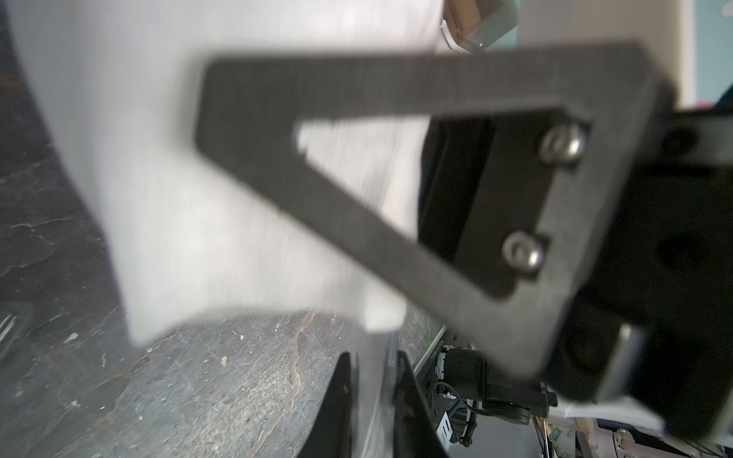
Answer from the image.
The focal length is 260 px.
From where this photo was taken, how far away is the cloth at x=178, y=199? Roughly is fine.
Around 4 centimetres
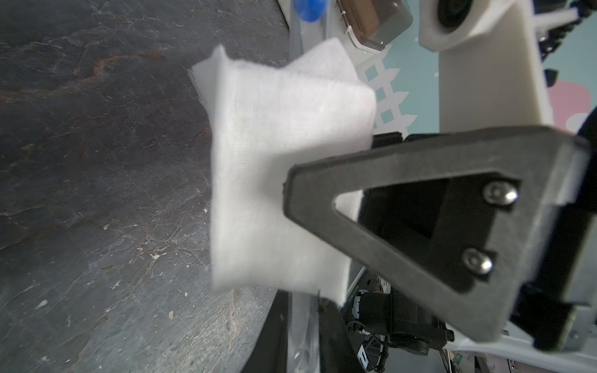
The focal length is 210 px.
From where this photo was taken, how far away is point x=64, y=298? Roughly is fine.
Around 16 centimetres
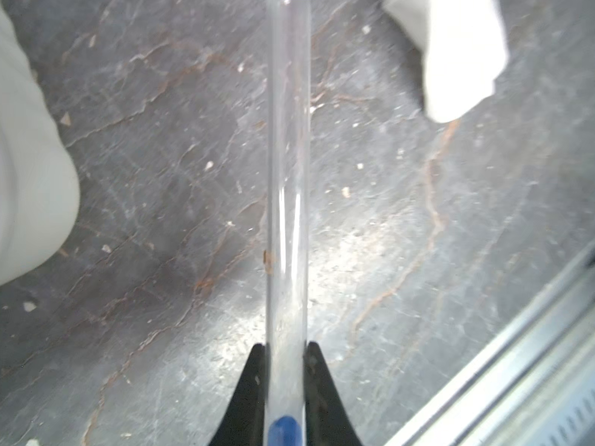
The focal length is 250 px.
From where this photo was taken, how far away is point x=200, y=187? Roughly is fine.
Around 14 centimetres
